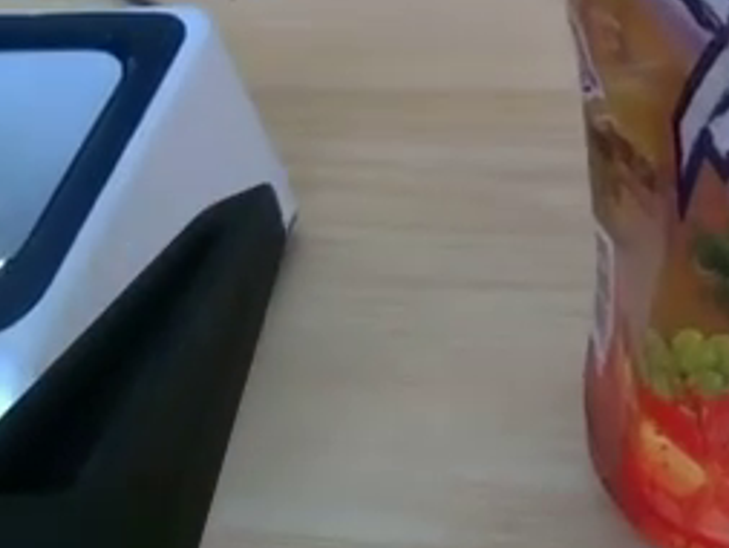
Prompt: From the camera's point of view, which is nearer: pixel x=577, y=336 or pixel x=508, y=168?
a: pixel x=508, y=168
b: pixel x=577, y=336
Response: b: pixel x=577, y=336

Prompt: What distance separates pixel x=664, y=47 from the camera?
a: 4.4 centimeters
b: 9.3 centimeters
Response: b: 9.3 centimeters

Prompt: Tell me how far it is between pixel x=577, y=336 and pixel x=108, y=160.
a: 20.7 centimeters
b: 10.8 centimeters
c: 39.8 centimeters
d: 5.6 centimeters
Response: b: 10.8 centimeters

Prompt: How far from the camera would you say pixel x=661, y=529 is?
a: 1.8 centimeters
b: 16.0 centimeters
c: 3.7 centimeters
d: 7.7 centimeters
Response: b: 16.0 centimeters

